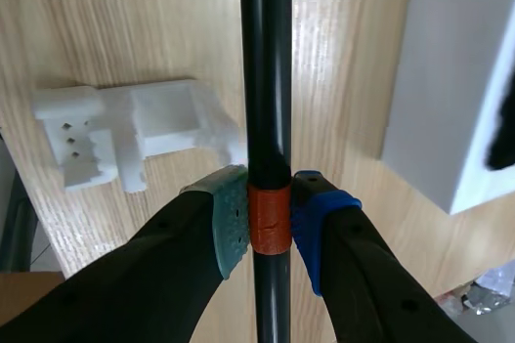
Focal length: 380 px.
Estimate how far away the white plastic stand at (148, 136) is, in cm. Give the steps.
True size ≈ 9.1 cm
Edge pixels: (49, 143), (239, 131)
Size in pixels = √((239 − 49)² + (143 − 131)²) = 190 px
Depth = focal length × true size / size in pixels = 380 × 9.1 / 190 = 18.2 cm
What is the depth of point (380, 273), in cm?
7.1
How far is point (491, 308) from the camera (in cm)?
205.7
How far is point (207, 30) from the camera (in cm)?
19.9
